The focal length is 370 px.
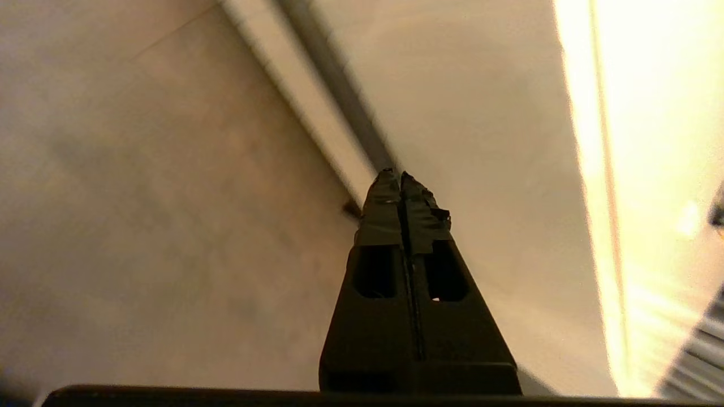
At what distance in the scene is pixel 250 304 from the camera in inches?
22.19

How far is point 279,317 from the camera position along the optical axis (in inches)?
23.57

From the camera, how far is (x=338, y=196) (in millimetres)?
608

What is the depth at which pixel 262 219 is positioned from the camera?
0.54 metres

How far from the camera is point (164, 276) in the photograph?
48.3 centimetres

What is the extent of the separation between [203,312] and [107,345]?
0.382 feet

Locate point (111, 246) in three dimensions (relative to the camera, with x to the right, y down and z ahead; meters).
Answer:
(-0.304, 0.050, 0.440)

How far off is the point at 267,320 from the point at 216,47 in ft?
1.34

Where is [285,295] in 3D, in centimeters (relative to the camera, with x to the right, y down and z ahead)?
(-12.5, 14.9, 59.6)

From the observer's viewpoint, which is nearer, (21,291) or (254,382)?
(21,291)

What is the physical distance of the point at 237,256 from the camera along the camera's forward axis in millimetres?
535

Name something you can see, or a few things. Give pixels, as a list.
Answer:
- handle strip (339, 85)

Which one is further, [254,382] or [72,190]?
[254,382]

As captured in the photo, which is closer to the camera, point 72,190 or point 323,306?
point 72,190

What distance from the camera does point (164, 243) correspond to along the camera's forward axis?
18.63 inches

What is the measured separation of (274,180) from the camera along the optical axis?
53.8 centimetres

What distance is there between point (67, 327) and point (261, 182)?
0.954 feet

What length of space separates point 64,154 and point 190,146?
128 mm
